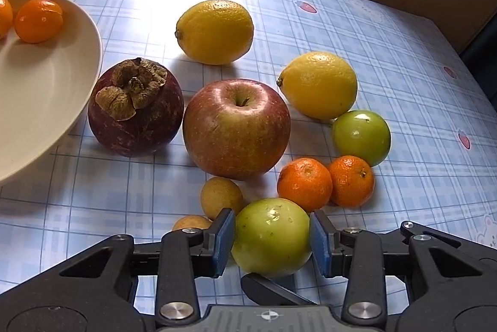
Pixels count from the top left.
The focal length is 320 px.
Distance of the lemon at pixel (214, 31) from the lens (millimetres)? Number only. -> 225
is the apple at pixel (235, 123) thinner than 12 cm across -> Yes.
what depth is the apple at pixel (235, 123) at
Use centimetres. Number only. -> 16.5
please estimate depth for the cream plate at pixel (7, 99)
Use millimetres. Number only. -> 166
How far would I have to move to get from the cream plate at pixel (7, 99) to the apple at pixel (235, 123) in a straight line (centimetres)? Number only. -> 16.7
